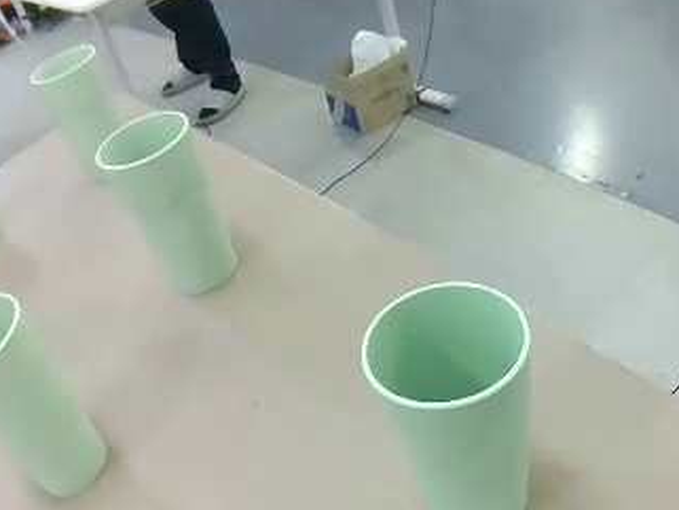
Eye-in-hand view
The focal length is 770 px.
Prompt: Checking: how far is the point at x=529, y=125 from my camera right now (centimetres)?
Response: 246.5 centimetres.

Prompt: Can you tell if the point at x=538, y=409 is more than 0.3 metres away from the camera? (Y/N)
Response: Y.

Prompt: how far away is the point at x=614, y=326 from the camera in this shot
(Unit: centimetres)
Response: 173.7 centimetres.

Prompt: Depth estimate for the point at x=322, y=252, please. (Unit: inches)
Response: 29.1 inches.

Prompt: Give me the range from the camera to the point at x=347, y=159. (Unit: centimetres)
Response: 256.1 centimetres.

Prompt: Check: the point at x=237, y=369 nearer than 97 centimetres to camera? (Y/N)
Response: Y.

